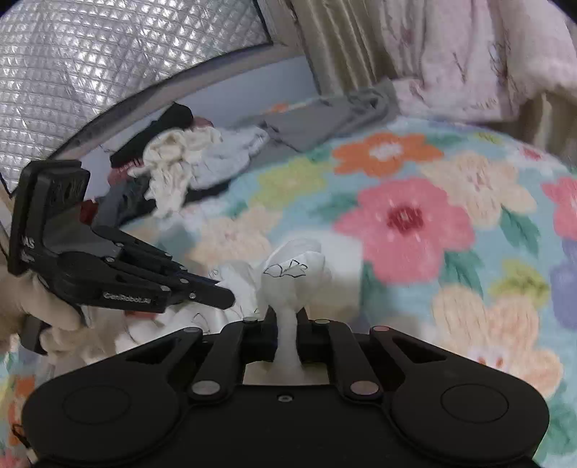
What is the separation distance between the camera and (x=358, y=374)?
0.06 meters

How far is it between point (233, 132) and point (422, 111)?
0.45 meters

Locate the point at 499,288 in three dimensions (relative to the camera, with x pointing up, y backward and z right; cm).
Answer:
(-3.5, -18.4, 19.6)

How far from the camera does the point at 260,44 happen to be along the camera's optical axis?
95.0 centimetres

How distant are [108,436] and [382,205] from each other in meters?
0.33

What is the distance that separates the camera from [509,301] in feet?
0.57

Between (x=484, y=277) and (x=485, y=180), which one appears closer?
(x=484, y=277)

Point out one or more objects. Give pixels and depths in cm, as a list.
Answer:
- quilted silver panel [108,58]: 70.0 cm

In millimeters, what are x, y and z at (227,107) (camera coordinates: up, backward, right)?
(647, -1073, -255)

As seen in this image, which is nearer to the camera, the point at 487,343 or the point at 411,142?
the point at 487,343

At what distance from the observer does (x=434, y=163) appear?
337 mm

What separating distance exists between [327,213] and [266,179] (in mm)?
179

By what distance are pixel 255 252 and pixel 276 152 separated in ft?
0.88

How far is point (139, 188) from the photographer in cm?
56.6

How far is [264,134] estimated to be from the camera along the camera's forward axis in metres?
0.52

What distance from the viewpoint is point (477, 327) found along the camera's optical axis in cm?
17.2

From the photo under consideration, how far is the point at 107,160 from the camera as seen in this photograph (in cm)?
95.4

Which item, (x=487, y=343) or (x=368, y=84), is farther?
(x=368, y=84)
